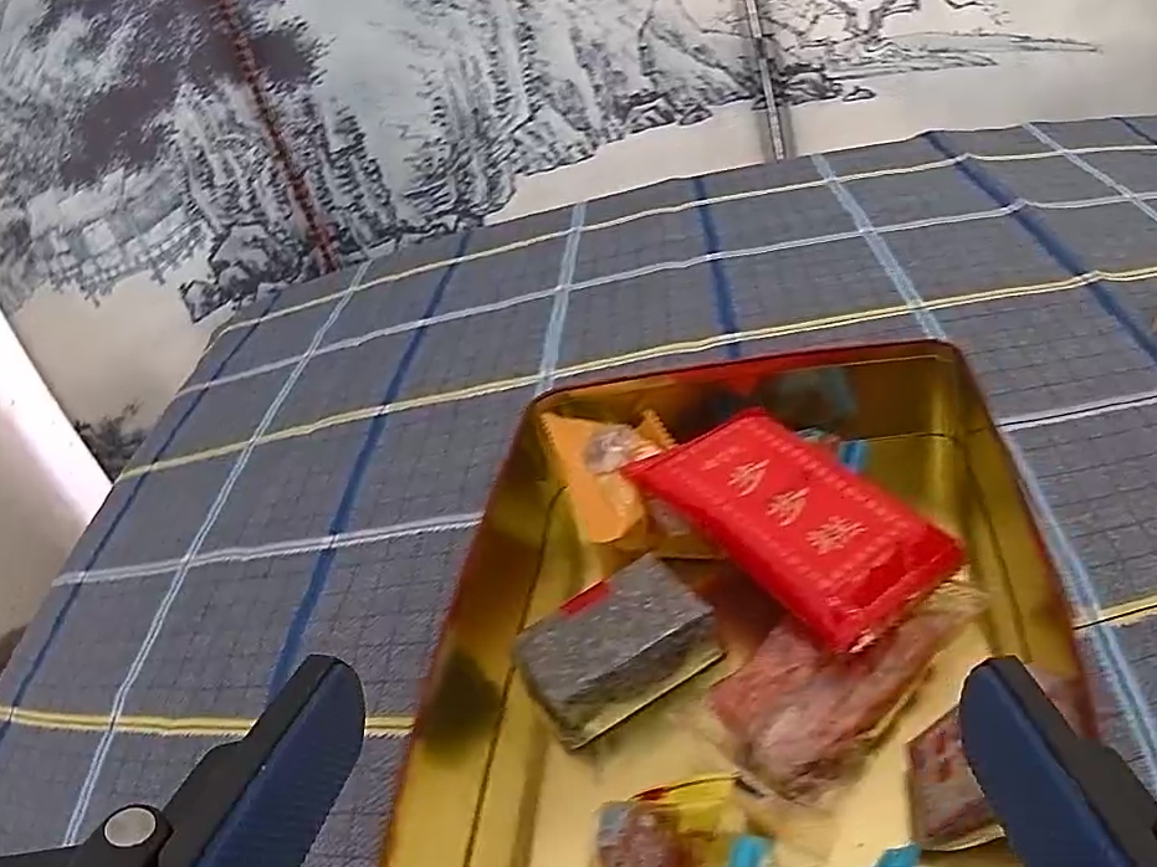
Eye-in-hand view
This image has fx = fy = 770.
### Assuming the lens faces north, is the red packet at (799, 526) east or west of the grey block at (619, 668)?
East.

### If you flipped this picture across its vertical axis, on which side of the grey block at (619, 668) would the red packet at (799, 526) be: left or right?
Left.

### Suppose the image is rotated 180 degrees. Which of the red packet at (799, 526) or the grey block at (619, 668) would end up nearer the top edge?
The grey block.

